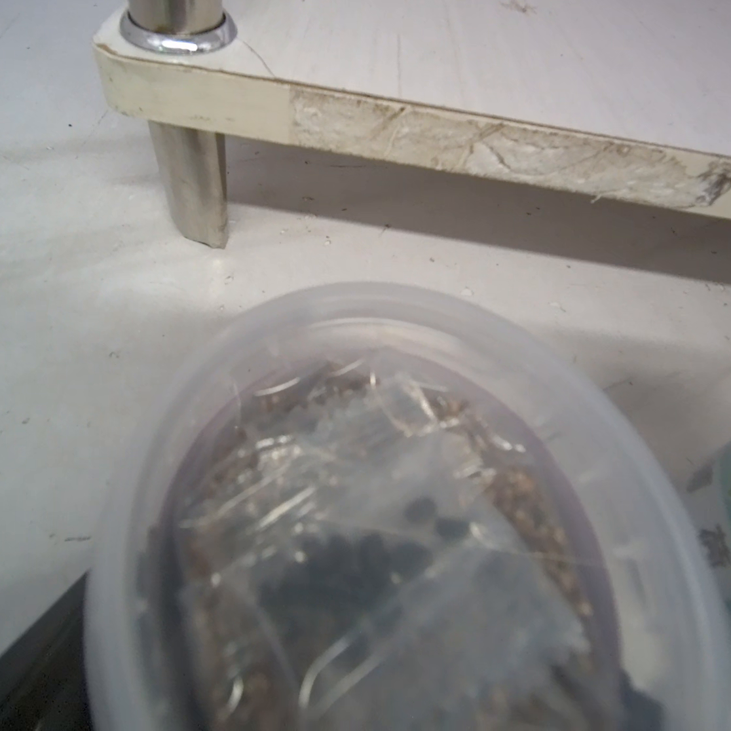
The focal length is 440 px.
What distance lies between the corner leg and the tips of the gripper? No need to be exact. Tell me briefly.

The distance from the fingertips to the corner leg is 0.12 metres.

